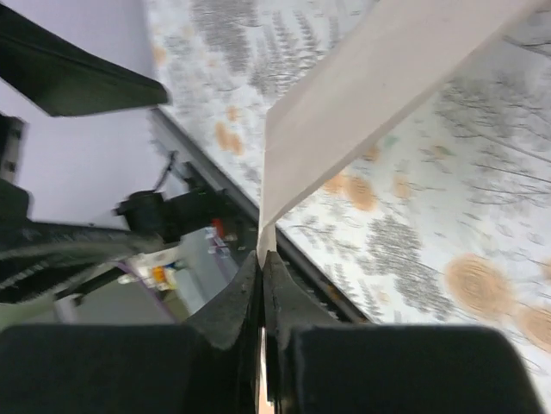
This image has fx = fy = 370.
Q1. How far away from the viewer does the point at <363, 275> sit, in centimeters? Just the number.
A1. 33.0

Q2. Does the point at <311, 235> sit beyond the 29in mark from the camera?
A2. No

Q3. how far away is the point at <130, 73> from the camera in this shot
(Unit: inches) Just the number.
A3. 7.4

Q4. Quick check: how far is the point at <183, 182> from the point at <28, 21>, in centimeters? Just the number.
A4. 50.6

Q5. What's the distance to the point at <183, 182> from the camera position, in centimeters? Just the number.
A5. 67.0

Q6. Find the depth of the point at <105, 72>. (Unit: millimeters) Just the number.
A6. 180

